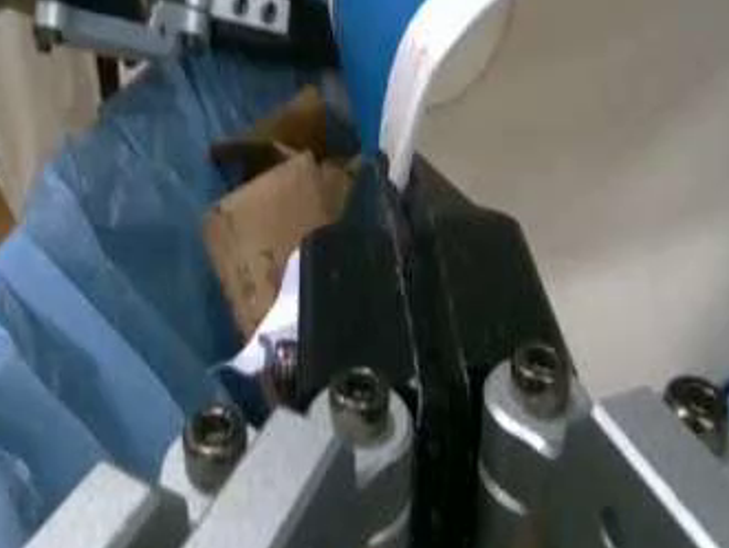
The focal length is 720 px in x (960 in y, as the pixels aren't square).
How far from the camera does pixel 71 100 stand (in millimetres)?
1035

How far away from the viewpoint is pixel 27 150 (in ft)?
3.420

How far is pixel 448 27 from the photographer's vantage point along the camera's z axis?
0.123 meters

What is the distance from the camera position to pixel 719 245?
0.628 feet

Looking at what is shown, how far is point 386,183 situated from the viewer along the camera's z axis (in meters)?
0.131

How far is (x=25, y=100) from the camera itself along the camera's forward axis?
1.000m

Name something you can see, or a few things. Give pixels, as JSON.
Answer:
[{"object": "blue cup", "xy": [615, 78]}]

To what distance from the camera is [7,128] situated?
1.024 metres

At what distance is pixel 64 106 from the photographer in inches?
40.70
